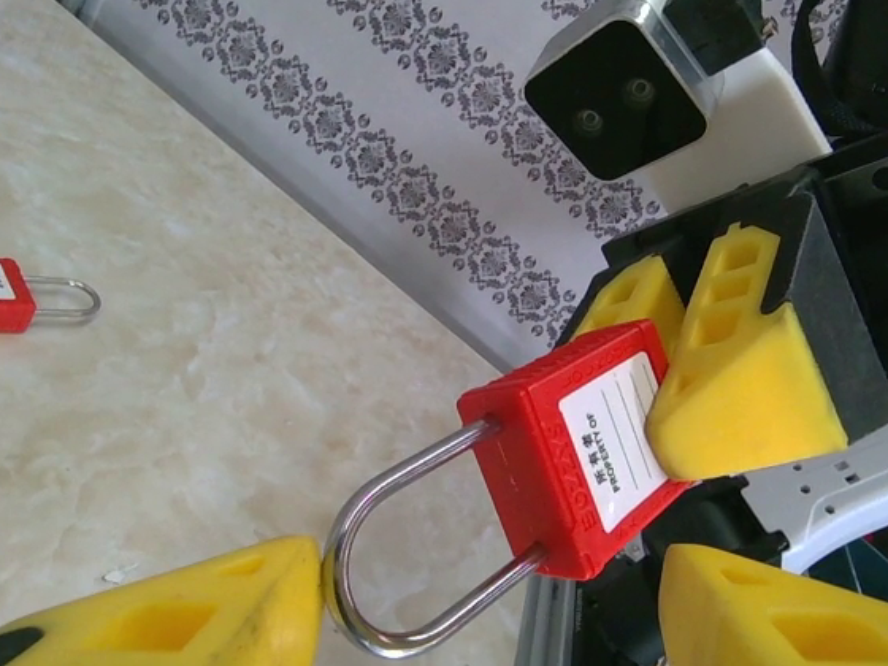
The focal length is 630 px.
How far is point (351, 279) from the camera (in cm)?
61.8
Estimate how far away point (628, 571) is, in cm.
46.3
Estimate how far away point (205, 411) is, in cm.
37.7
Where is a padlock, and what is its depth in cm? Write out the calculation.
Location: (554, 430)
Edge pixels: (458, 400), (543, 573)
Span in the image = √((543 - 458)² + (573 - 400)²) = 193 px
Actual span ≈ 3.7 cm
Depth = focal length · actual span / span in the image = 630 · 3.7 / 193 = 12.1 cm
